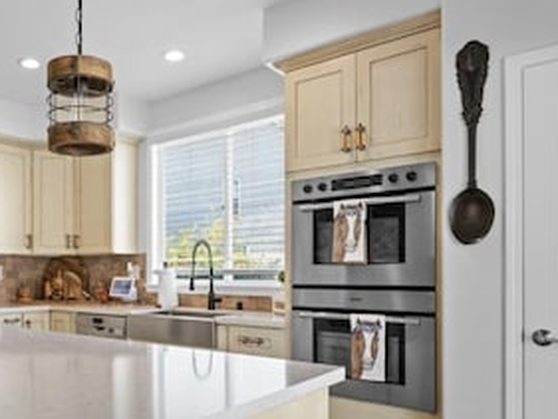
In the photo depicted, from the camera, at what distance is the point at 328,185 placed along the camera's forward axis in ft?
10.3

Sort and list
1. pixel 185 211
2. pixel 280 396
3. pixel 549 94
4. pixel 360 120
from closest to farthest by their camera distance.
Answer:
pixel 280 396
pixel 549 94
pixel 360 120
pixel 185 211

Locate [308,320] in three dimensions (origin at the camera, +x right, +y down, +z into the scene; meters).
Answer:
(0.14, 0.62, 3.11)

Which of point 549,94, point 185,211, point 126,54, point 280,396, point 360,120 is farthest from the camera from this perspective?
point 185,211

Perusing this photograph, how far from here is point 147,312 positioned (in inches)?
151

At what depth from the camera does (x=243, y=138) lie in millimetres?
4390

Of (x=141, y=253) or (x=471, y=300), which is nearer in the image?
(x=471, y=300)

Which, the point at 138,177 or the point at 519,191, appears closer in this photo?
the point at 519,191

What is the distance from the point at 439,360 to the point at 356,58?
1556 mm

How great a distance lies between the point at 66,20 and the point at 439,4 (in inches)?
77.6

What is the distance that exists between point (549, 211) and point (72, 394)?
2084mm

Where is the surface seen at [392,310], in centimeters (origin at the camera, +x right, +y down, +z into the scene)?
(52, 51, 290)

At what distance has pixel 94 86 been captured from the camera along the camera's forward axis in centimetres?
156

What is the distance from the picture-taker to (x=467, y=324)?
265 centimetres

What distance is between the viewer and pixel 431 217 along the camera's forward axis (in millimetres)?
2827

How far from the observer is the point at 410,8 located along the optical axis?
2926 mm

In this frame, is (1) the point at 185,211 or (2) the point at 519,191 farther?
(1) the point at 185,211

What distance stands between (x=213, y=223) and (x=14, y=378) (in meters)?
3.20

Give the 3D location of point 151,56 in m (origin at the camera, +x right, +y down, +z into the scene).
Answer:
(-0.89, -1.04, 3.83)

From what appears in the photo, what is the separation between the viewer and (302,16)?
10.6ft

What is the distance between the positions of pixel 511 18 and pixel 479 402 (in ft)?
5.30

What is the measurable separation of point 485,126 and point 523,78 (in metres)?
0.22

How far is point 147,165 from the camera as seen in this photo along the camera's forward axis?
479cm
